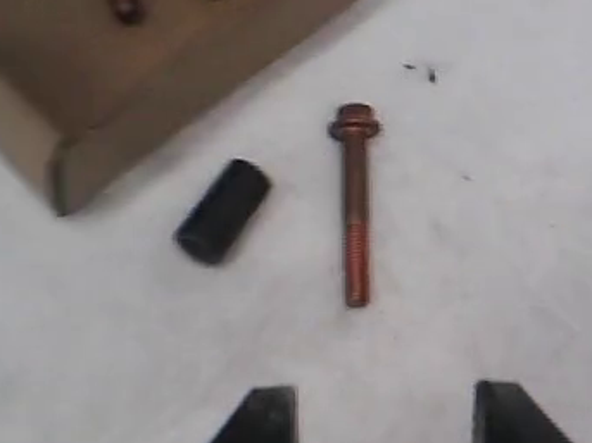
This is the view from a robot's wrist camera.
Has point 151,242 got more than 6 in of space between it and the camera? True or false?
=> true
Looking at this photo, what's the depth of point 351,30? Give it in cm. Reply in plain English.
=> The range from the camera to point 351,30 is 33.5 cm.
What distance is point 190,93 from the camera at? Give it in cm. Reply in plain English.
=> Point 190,93 has a depth from the camera of 28.4 cm.
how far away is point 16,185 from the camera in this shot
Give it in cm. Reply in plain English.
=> Looking through the camera, point 16,185 is about 28.7 cm away.
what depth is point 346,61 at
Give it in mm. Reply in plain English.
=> Along the camera's viewing axis, point 346,61 is 329 mm out.
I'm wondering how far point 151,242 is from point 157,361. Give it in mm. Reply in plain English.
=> Measured in 3D, the distance from point 157,361 to point 151,242 is 40 mm.
